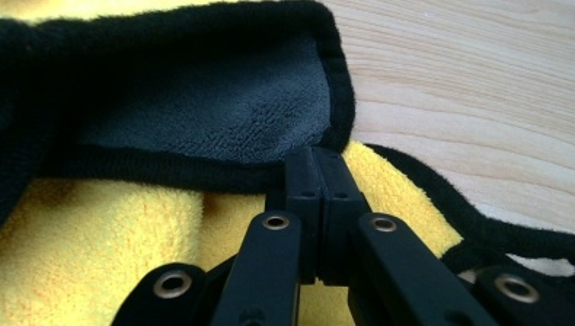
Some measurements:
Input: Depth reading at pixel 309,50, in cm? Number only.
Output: 12.9
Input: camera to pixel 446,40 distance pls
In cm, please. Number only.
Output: 16.7
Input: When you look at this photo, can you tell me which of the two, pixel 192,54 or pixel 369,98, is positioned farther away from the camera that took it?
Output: pixel 369,98
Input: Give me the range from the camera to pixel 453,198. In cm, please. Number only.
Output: 10.3
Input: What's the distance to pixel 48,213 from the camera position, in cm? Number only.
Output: 9.2
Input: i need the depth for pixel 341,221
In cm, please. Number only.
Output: 7.5
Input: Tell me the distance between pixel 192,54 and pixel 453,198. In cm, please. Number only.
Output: 10.4
